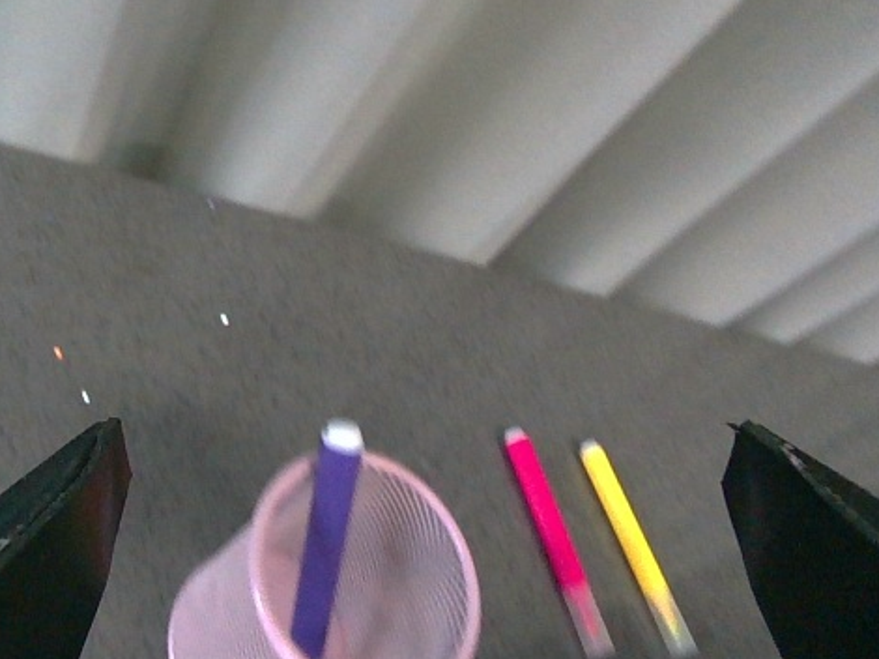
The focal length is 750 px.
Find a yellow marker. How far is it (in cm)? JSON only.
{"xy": [655, 588], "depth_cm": 45.0}
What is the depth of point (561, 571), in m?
0.419
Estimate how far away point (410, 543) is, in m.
0.285
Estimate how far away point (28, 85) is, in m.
0.398
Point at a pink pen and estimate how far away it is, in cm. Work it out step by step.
Position in the image: (522, 453)
Opposite edges: (511, 430), (602, 657)
Apparent size = √((602 - 511)² + (657 - 430)²) = 245 px
Physical size ≈ 13.6 cm
Depth = focal length × physical size / apparent size = 750 × 13.6 / 245 = 41.6 cm
